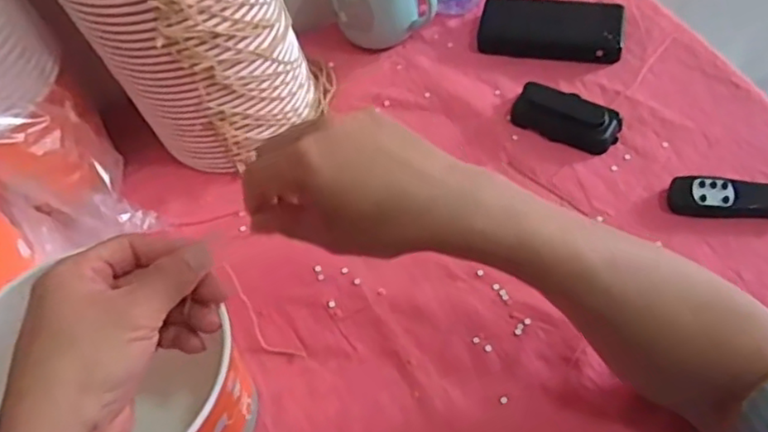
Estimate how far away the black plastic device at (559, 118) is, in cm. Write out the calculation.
Endpoints: (514, 100), (619, 136)
Actual size: about 11.0 cm
Size in pixels = sqrt((619 - 514)^2 + (136 - 100)^2) = 111 px
Focal length: about 620 px
Depth = focal length * actual size / size in pixels = 620 * 11.0 / 111 = 61.4 cm
